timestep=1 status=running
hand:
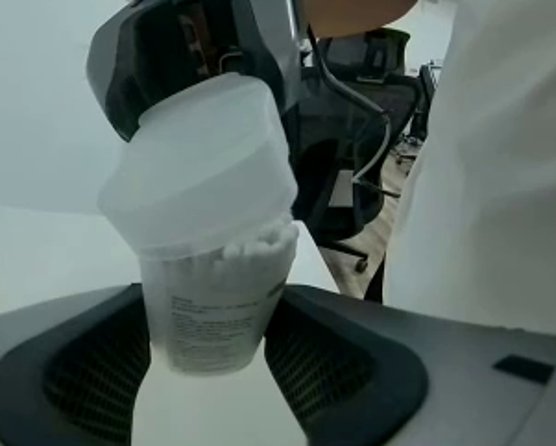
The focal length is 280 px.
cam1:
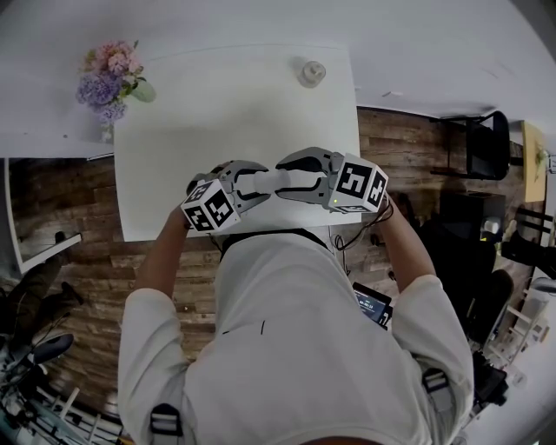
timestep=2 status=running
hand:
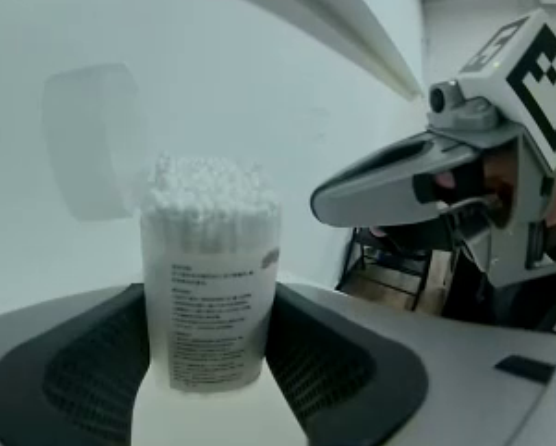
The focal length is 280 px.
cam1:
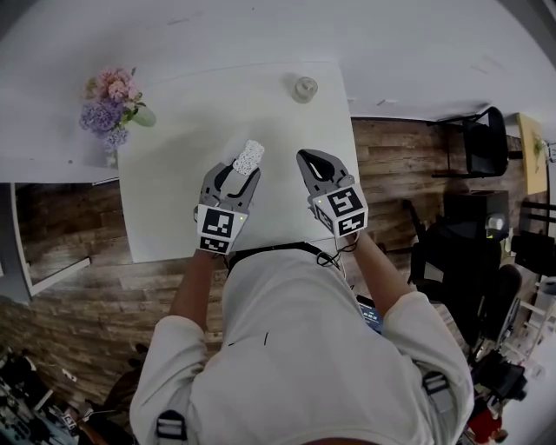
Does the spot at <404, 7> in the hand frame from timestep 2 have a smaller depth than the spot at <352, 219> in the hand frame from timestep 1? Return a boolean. false
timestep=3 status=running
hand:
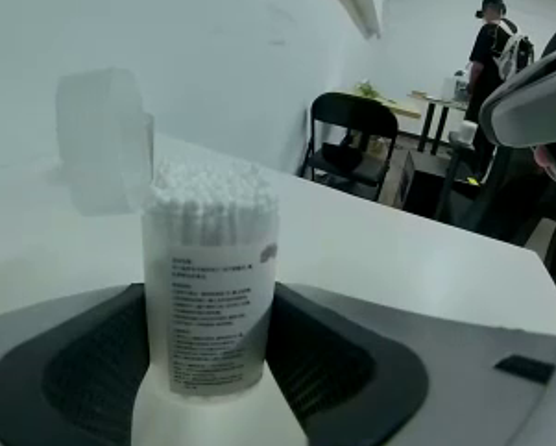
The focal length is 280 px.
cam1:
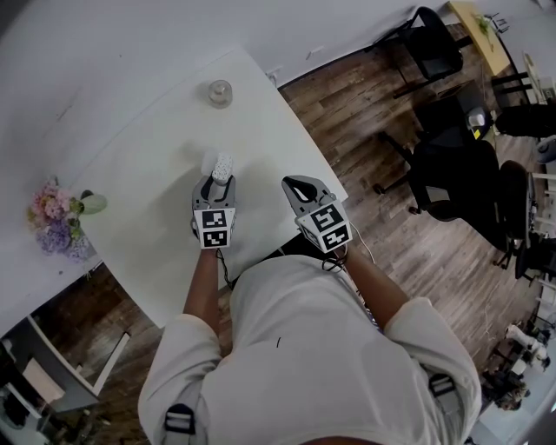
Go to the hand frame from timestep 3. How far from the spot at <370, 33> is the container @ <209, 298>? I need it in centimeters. 414.0 centimeters
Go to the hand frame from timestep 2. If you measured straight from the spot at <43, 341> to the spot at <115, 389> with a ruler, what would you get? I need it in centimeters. 3.3 centimeters
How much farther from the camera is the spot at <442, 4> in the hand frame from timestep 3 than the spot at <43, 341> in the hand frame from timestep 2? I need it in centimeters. 298.4 centimeters
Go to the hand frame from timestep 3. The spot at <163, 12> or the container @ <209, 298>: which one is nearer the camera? the container @ <209, 298>
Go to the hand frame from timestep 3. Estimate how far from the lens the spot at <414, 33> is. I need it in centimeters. 336.9 centimeters
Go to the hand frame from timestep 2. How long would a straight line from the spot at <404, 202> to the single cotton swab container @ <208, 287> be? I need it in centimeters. 12.3 centimeters
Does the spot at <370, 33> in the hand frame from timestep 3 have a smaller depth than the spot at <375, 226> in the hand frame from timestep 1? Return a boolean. false
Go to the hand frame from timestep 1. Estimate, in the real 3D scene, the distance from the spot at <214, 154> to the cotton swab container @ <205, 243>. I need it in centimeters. 2.4 centimeters
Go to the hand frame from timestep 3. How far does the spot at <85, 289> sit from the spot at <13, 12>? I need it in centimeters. 30.7 centimeters
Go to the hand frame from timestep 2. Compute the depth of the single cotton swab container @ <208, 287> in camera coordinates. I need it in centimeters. 7.6 centimeters
